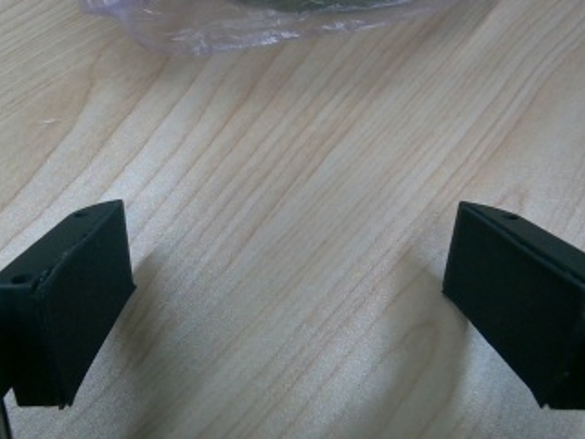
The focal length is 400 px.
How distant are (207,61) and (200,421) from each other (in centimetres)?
11.0

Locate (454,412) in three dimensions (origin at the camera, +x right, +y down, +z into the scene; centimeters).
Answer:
(3.6, 4.4, 9.3)

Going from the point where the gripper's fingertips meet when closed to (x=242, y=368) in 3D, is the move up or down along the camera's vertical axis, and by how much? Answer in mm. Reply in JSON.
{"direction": "down", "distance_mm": 28}

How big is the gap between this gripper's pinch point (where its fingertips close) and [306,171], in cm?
2.3

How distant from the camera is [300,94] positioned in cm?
13.0

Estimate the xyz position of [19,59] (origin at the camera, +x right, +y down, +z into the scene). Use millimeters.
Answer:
(-94, -55, 128)

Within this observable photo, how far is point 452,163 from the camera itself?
12.3cm

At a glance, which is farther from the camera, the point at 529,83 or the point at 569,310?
the point at 529,83

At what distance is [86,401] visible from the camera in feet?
0.283

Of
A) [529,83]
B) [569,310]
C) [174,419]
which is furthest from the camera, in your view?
[529,83]

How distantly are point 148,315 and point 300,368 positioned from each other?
0.129 feet

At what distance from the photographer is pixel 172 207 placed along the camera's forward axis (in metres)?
0.109

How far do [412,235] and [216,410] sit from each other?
6.7cm

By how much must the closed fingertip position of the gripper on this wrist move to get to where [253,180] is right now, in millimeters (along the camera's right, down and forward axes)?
(-11, -19, 1)

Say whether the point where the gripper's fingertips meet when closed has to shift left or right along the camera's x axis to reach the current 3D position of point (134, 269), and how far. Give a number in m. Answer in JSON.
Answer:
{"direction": "left", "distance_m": 0.040}

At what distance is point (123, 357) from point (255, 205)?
0.169ft

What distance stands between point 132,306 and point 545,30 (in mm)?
169

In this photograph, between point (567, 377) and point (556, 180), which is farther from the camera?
point (556, 180)

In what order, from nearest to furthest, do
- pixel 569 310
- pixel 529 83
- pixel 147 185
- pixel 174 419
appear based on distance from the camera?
pixel 569 310 < pixel 174 419 < pixel 147 185 < pixel 529 83

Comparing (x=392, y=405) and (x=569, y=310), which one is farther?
(x=392, y=405)

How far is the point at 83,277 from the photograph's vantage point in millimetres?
68

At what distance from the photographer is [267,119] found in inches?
4.91

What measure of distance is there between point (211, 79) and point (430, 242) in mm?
85

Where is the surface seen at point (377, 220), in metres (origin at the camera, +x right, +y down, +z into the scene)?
(0.023, 0.000, 0.113)

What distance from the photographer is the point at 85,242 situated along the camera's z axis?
0.226ft

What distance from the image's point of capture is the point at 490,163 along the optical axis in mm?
124

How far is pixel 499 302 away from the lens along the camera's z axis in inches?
3.12
